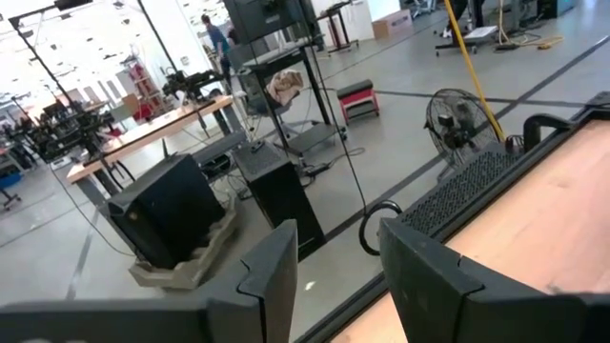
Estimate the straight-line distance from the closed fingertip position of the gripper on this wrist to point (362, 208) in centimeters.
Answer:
208.9

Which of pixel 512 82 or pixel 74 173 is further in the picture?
pixel 512 82

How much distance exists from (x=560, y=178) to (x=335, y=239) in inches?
60.62

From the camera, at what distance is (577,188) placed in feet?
1.538

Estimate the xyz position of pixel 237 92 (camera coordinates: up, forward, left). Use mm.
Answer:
(827, 3110, 703)

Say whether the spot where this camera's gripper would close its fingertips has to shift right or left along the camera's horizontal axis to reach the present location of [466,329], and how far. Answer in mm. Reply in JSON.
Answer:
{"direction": "right", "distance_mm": 20}

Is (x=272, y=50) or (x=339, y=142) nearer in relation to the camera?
(x=272, y=50)

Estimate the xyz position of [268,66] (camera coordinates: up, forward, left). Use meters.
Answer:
(0.891, 2.528, 0.322)

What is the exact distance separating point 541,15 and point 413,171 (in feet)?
12.991

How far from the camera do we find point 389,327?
15.11 inches

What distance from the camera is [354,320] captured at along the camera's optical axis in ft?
1.336

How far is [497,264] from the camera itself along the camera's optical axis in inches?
15.97

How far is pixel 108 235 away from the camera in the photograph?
119.97 inches

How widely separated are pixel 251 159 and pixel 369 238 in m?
0.852

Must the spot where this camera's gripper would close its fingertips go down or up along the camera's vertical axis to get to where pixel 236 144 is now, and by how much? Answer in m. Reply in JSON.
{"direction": "up", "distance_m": 0.268}

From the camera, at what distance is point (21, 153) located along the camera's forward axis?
5.066 meters

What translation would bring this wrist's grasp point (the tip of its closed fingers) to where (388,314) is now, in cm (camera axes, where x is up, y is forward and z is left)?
(-16.2, 28.8, -9.5)

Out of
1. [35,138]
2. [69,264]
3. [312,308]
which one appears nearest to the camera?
[312,308]

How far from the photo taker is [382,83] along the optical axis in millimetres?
4431

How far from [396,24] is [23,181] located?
7.370m

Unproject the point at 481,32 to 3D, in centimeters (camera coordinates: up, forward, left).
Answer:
(206.2, 443.5, -252.8)

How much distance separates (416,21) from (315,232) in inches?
235.66

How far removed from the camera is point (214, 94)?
8.486 feet

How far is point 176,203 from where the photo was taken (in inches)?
78.05

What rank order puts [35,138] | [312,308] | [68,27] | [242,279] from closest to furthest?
[242,279], [312,308], [35,138], [68,27]

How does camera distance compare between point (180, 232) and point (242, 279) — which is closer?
point (242, 279)

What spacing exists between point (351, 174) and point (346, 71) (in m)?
3.036
